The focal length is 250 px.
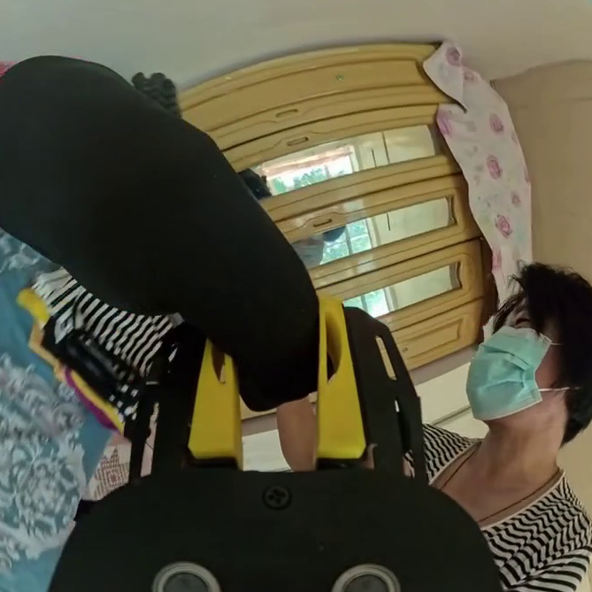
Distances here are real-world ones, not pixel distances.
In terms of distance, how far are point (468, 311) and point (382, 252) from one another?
90.1 centimetres

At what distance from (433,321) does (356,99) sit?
1.479 metres

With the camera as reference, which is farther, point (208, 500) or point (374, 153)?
point (374, 153)

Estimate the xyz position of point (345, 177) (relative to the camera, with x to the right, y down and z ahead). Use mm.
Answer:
(274, -639, 1250)

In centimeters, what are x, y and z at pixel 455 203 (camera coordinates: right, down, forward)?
(99.2, -57.4, 131.5)

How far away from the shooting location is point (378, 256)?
1400 mm

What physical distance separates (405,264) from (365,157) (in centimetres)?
66.2

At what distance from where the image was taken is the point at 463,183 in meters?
1.260

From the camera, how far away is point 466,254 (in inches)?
56.89

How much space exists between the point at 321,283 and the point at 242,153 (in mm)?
838

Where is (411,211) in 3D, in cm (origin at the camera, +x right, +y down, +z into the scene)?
(68.5, -49.9, 135.0)

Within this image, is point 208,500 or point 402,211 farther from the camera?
point 402,211

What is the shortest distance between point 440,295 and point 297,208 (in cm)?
111.4

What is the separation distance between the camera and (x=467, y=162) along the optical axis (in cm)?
115.5

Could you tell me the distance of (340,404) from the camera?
2.88 inches

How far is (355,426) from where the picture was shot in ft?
0.222

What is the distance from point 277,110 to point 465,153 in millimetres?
1098

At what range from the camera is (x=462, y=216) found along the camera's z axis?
4.401 ft

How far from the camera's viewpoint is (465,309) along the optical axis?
160.9 cm

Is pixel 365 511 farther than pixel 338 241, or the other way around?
pixel 338 241

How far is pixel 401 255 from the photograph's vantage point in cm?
140.5
